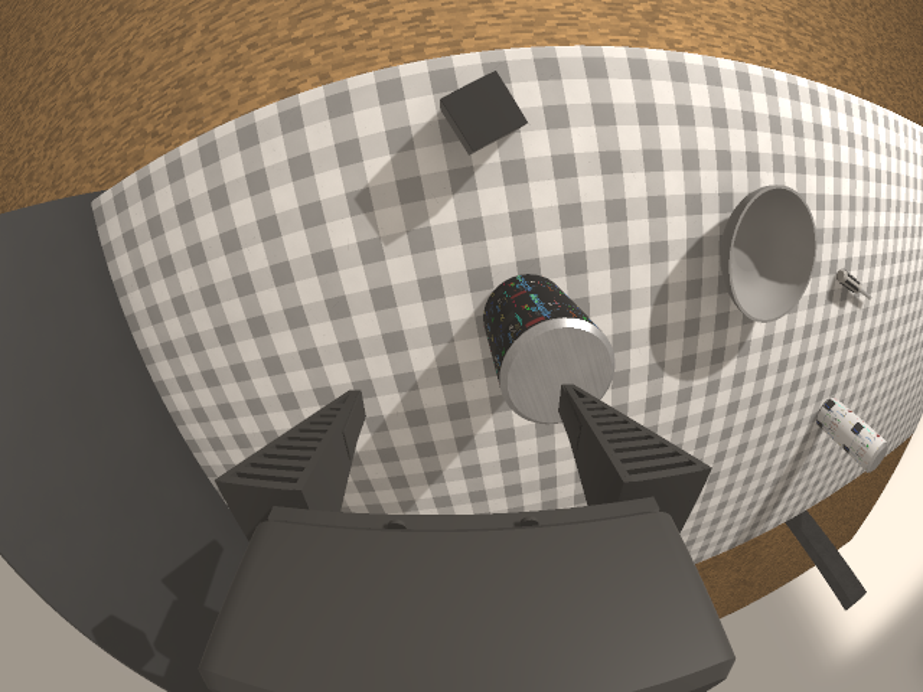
L/R of the bowl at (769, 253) w.r.t. gripper ... right
the cube relative offset (hand frame) ... right: 1.5 cm, up: 13.5 cm and forward: 12.5 cm
the point at (101, 317) offset from fingertips ... left: 36.2 cm, up: 0.3 cm and forward: 11.9 cm
the bowl depth (from camera) ... 30.0 cm
